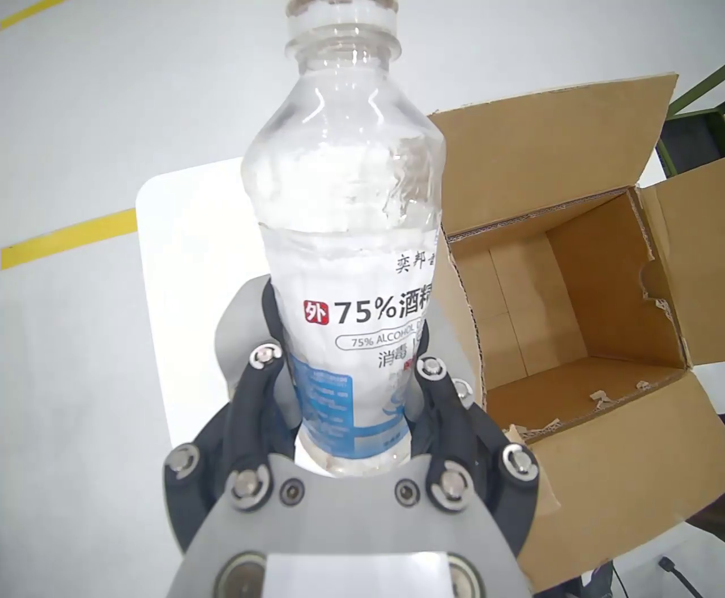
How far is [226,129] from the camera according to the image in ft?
3.622

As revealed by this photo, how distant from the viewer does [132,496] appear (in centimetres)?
95.9

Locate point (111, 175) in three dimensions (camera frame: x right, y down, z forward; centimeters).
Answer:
(-100.7, -52.6, 106.8)

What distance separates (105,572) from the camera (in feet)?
3.008

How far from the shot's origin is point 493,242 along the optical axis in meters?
0.396

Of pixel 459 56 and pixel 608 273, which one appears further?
pixel 459 56

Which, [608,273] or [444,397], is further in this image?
[608,273]

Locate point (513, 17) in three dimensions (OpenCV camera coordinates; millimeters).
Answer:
(806, -1415, 1212)

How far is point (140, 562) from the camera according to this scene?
0.931 meters

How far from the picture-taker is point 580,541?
210 millimetres

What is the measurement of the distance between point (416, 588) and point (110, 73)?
189.2 cm

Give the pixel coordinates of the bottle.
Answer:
(346,243)

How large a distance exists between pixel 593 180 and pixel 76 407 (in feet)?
5.292

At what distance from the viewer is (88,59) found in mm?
1111

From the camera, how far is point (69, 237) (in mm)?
1037

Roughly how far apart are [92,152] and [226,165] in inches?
45.70

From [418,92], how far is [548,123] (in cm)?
120.7

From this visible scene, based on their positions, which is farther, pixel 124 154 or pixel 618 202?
pixel 124 154
